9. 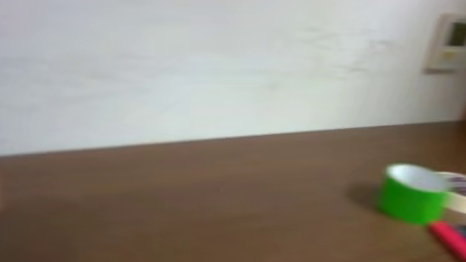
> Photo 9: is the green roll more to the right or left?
Right.
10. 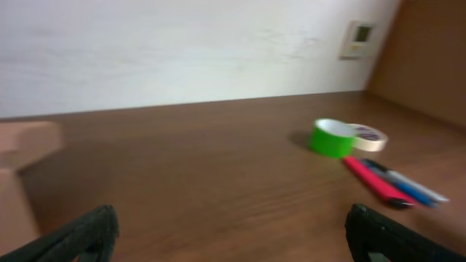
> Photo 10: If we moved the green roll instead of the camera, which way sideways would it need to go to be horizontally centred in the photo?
Left.
